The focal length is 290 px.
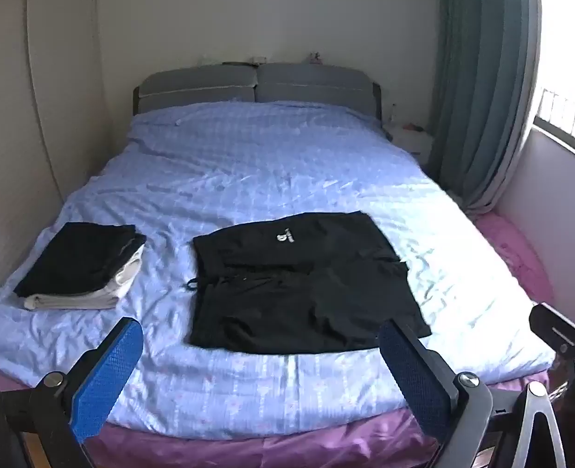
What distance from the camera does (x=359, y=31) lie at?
1824 mm

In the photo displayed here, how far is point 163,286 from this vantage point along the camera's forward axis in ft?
2.058

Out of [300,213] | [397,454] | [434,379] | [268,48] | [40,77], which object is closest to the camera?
[434,379]

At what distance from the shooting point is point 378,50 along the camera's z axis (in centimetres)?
191.6

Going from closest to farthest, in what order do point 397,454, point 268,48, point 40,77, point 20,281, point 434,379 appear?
1. point 434,379
2. point 397,454
3. point 20,281
4. point 40,77
5. point 268,48

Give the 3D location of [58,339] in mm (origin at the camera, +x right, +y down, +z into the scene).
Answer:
(-515, 243, 462)

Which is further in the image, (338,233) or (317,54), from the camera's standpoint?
(317,54)

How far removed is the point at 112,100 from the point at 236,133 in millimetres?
1457

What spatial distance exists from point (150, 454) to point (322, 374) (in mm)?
369

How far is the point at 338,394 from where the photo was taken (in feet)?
1.479

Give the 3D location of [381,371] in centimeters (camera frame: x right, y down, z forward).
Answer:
(18.7, 26.1, 48.4)

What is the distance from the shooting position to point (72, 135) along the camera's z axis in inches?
61.50

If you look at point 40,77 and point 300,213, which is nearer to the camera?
point 300,213

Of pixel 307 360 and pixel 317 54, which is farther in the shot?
pixel 317 54

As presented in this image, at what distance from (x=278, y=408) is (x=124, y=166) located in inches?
50.42

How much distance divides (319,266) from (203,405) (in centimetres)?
41.9

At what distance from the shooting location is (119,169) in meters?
1.183

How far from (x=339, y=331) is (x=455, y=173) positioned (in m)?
1.911

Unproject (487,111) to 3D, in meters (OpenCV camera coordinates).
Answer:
(1.356, -0.811, 1.432)

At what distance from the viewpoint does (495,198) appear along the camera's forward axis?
146.8cm

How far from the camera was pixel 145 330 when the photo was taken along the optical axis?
535 millimetres

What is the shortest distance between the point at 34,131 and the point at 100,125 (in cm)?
86.7

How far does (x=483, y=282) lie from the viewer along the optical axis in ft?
2.252
